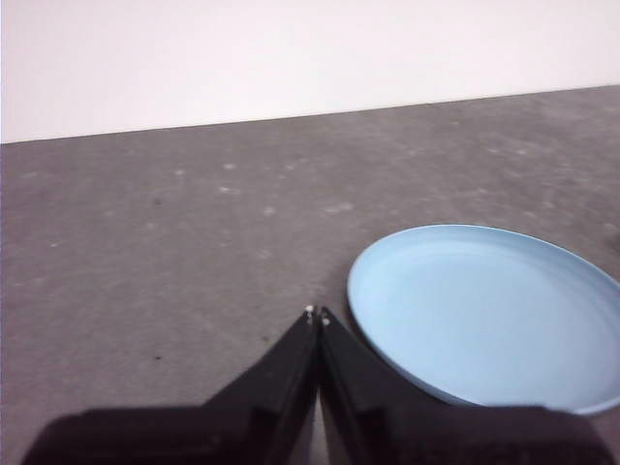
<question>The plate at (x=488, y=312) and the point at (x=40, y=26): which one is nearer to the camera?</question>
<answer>the plate at (x=488, y=312)</answer>
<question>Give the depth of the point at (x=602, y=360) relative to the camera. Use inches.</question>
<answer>11.6 inches</answer>
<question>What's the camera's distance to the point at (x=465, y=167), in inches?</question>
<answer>23.7 inches</answer>
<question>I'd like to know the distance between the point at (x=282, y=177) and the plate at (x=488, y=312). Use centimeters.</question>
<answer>32.2 centimeters</answer>
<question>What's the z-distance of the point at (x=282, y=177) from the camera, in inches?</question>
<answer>22.6 inches</answer>
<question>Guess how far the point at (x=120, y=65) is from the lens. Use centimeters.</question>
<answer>67.6 centimeters</answer>
